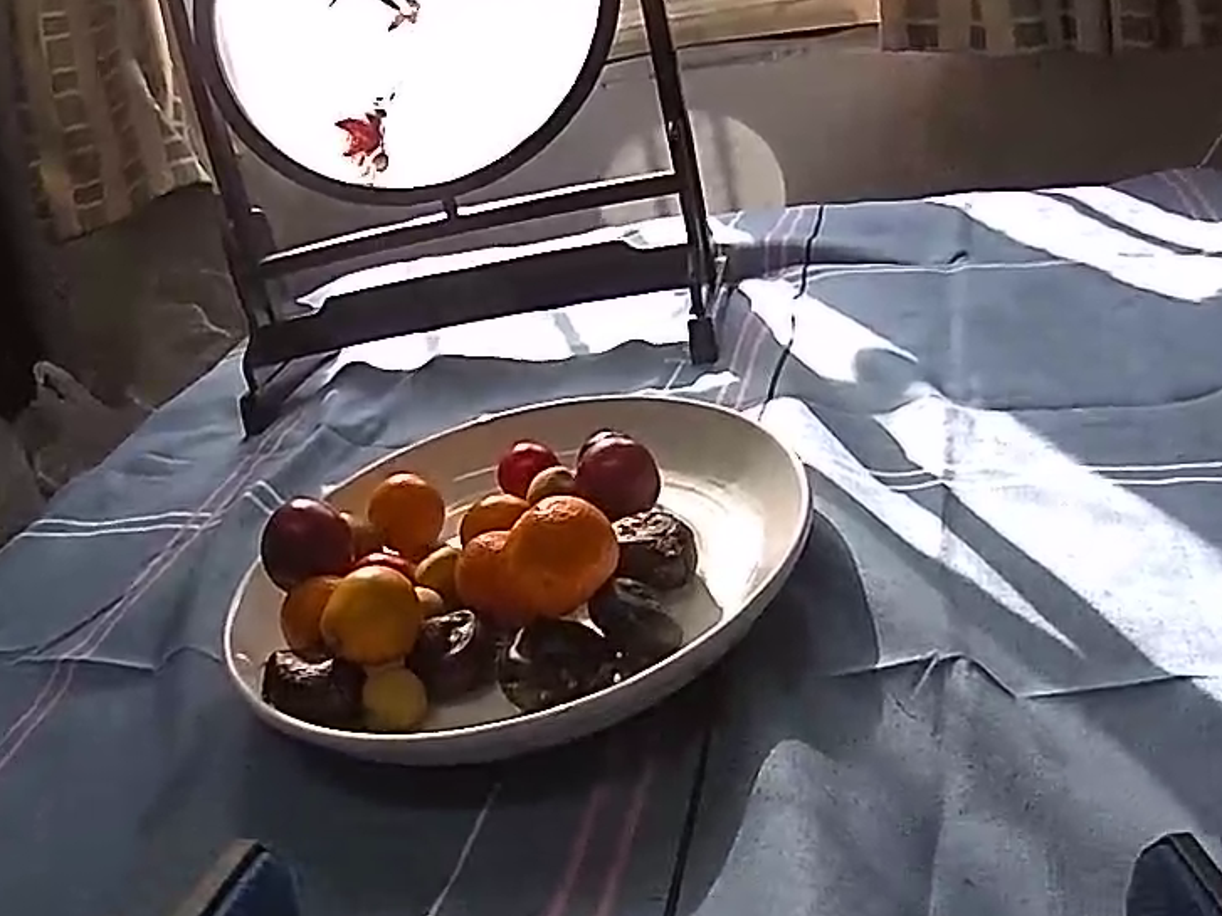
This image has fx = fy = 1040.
farther from camera (the orange @ column 563, row 545 vs the white plate @ column 742, row 493)	The white plate.
width of the orange @ column 563, row 545	43 mm.
the orange @ column 563, row 545–the white plate @ column 742, row 493 distance	125 mm.
